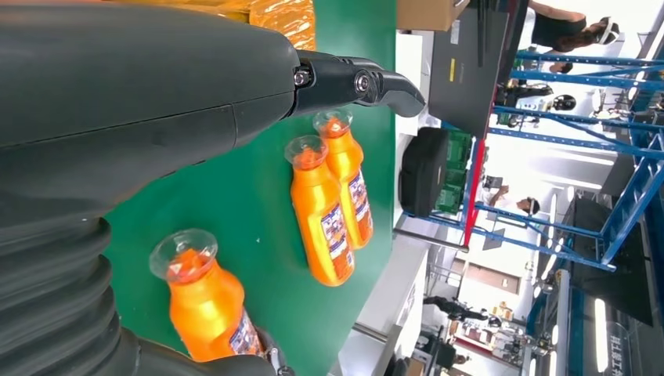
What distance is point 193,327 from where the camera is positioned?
0.34 m

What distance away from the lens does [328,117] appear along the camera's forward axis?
54.9 centimetres

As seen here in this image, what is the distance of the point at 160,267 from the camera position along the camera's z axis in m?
0.32

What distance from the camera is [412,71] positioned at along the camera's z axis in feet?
2.82
